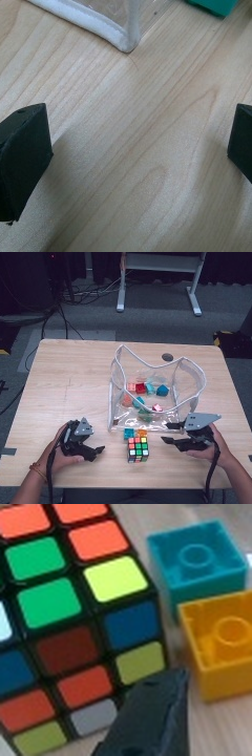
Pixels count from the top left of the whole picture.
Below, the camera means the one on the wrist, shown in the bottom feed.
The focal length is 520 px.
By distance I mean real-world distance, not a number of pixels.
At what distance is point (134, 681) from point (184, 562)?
0.057 m

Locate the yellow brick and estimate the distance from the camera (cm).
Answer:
(234, 643), 18.5 cm

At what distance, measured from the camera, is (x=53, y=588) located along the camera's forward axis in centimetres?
15.0

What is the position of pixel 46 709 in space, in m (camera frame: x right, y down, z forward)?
(-0.023, 0.024, 0.164)

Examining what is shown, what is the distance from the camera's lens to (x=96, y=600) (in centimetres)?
14.5

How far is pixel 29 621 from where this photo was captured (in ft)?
0.472

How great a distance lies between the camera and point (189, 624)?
18.3cm

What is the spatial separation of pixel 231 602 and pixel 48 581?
6.7 centimetres

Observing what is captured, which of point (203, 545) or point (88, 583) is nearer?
point (88, 583)

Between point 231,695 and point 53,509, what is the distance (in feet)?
0.283

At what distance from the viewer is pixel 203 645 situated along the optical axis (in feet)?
0.608

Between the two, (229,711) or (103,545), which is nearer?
(103,545)

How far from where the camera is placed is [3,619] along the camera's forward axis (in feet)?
0.477

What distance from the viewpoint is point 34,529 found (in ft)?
0.548

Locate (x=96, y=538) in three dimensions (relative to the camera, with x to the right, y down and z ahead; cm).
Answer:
(-0.8, -2.7, 16.2)

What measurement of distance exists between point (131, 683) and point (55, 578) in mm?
41

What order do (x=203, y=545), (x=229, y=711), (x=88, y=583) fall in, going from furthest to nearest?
(x=203, y=545)
(x=229, y=711)
(x=88, y=583)

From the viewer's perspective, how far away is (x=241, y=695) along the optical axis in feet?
0.611
